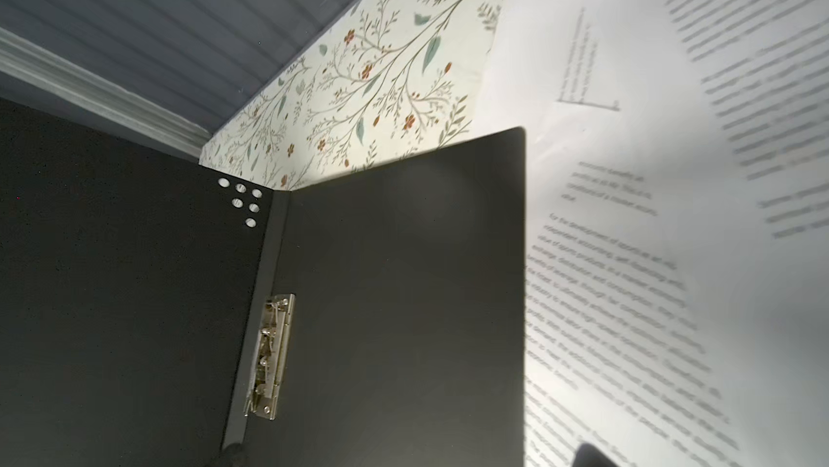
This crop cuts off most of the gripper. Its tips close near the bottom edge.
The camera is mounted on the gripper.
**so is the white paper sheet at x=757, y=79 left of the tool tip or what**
No

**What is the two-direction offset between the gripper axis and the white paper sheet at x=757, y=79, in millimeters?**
It's 156 millimeters right and 95 millimeters up.

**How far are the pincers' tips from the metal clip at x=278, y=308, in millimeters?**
Approximately 270 millimeters.

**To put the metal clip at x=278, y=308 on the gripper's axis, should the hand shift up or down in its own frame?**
Move the gripper down.

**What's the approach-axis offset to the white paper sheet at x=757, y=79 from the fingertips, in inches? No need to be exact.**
That'd be 4 inches.

